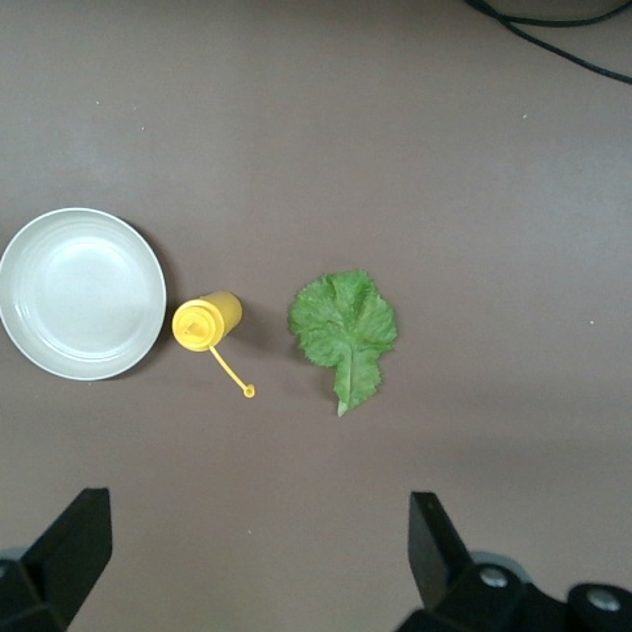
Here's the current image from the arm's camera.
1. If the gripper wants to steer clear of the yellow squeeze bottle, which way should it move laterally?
right
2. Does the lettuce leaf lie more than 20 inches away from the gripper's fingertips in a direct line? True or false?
false
